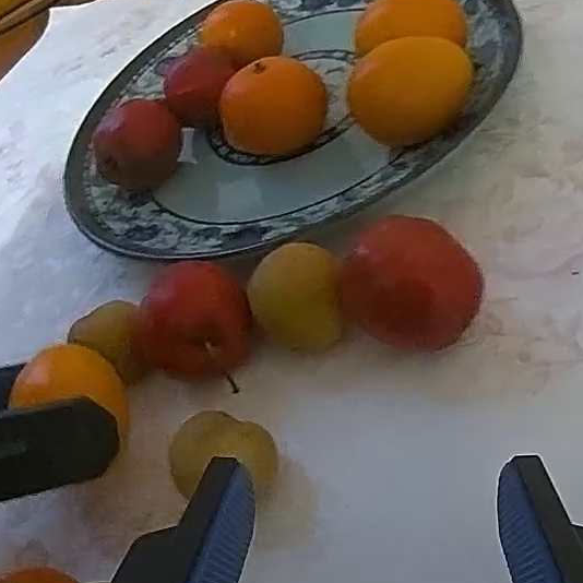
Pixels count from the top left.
Operator: Which of the red apple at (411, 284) or the yellow fruit at (296, 304) would come nearer the other if slid rightward in the camera's view?
Robot: the yellow fruit
Operator: Pulling the orange at (411, 87) to centre it in the picture: is the trailing edge its right or left side?
Robot: right
Operator: Would a small pan to the right move the red apple closer to the edge of the picture?
Robot: no
Operator: Would the orange at (411, 87) have to move leftward in the image to sit directly above or below the yellow fruit at (296, 304)?
Robot: yes
